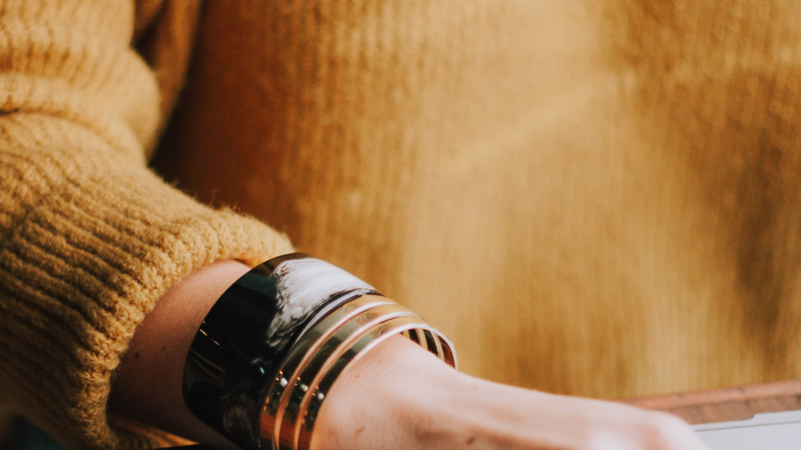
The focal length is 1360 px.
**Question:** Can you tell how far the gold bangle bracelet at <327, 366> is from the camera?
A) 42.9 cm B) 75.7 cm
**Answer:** A

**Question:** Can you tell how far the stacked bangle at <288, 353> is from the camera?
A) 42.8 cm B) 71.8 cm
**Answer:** A

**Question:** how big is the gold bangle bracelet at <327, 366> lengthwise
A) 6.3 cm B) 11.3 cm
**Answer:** A

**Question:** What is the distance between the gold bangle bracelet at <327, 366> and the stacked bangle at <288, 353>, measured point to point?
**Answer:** 1.3 cm.

